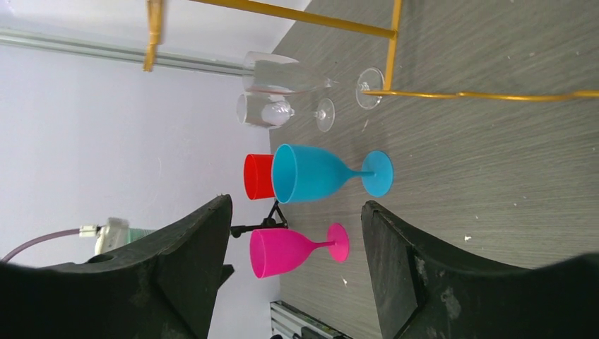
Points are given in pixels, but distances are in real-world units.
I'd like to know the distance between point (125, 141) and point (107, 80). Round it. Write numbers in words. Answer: seventeen centimetres
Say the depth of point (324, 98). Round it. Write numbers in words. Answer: sixty-three centimetres
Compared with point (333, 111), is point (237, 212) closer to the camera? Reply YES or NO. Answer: NO
